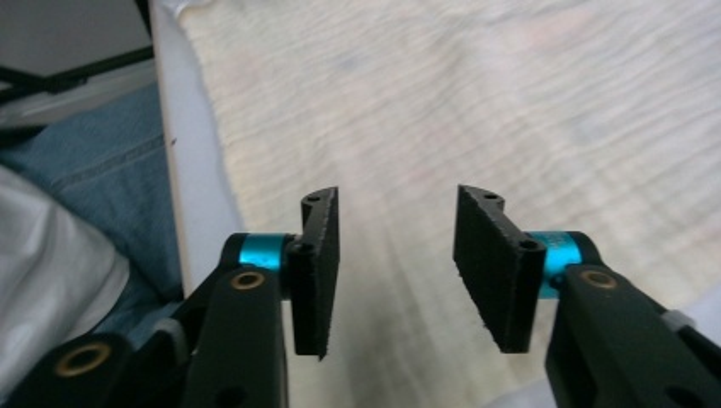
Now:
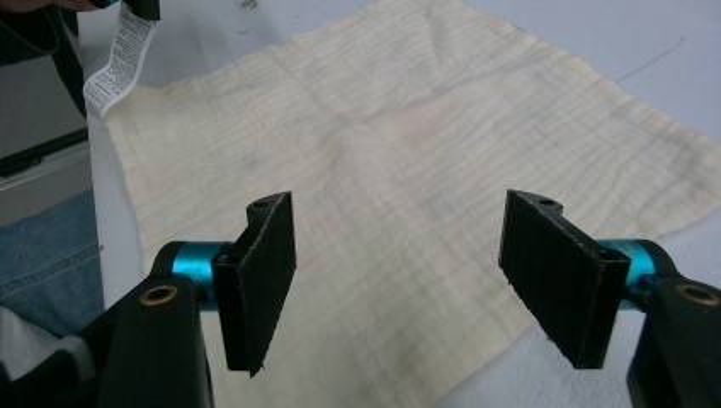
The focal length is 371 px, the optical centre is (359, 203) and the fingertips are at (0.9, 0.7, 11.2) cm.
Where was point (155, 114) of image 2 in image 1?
[233, 7]
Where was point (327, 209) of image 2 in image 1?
[443, 120]
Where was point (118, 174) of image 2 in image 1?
[191, 63]
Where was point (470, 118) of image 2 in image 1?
[624, 30]
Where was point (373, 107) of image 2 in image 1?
[496, 11]
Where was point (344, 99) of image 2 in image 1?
[458, 1]
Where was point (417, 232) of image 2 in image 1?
[561, 153]
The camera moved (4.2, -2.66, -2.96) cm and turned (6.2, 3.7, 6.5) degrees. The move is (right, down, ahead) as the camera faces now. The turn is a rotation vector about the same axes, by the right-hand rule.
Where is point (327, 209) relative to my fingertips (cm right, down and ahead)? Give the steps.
In image 1: (443, 120)
Lens distortion: small
Corrected for the turn = (443, 120) rotated by (-6.2, -3.7, -6.5) degrees = (409, 155)
Parallax in x = 409 - 327 = 82 px
Pixels from centre = 409 - 359 = 50 px
Depth = (focal length * move right - pixels from centre * move ahead) / parallax = (371 * 4.2 - 50 * (-2.96)) / 82 = (1558.2 - (-148)) / 82 = 1706.2 / 82 = 20.8 cm
Right of the camera = (x - centre x) * depth / focal length = (327 - 359) * 20.8 / 371 = -1.8 cm
Down from the camera = (y - centre y) * depth / focal length = (209 - 203) * 20.8 / 371 = 0.3 cm
From the fingertips = (right, down, depth) - fingertips = (-1.8, 0.3, 20.8) - (0.9, 0.7, 11.2) = (-2.7, -0.4, 9.6) cm
Between the fingers? no
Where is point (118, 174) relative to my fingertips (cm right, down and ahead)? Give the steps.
In image 1: (191, 63)
Lens distortion: small
Corrected for the turn = (191, 63) rotated by (-6.2, -3.7, -6.5) degrees = (154, 124)
Parallax in y = 124 - 174 = -50 px
Pixels from centre = 124 - 203 = -79 px
Depth = (focal length * move down - pixels from centre * move ahead) / parallax = (371 * (-2.66) - (-79) * (-2.96)) / (-50) = (-986.86 - 233.84) / (-50) = -1220.7 / (-50) = 24.4 cm
Right of the camera ~ -16.1 cm
Down from the camera ~ -1.9 cm
From the fingertips = (right, down, depth) - fingertips = (-16.1, -1.9, 24.4) - (0.9, 0.7, 11.2) = (-17.0, -2.6, 13.2) cm
Between the fingers? no
